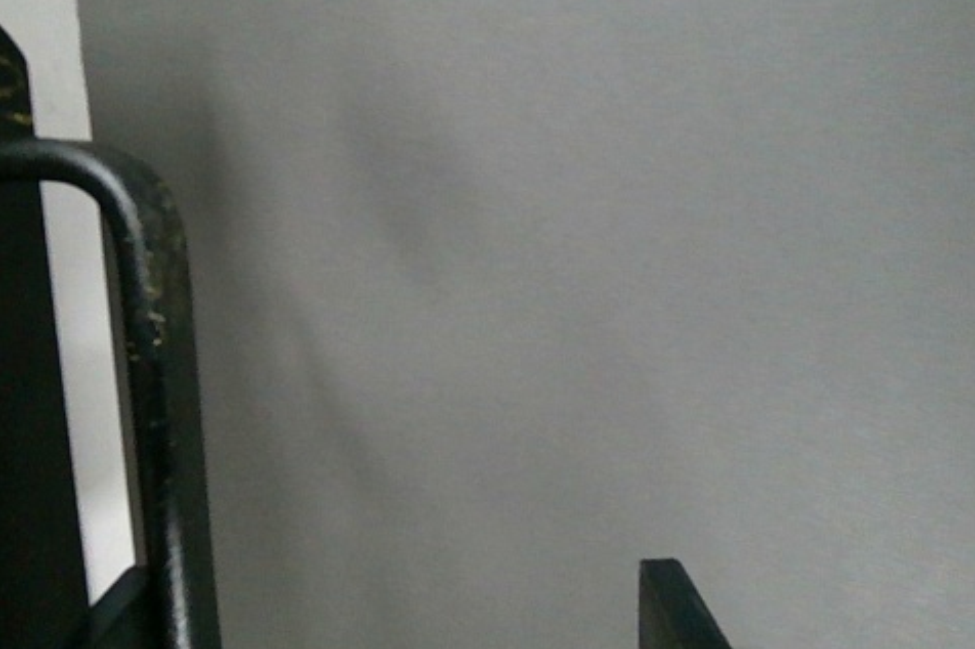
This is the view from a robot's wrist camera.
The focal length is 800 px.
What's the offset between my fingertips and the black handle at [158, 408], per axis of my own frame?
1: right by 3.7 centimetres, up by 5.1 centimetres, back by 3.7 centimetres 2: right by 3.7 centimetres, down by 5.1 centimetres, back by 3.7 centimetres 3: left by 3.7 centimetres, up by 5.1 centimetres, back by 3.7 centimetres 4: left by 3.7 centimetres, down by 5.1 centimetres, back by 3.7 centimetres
3: left by 3.7 centimetres, up by 5.1 centimetres, back by 3.7 centimetres
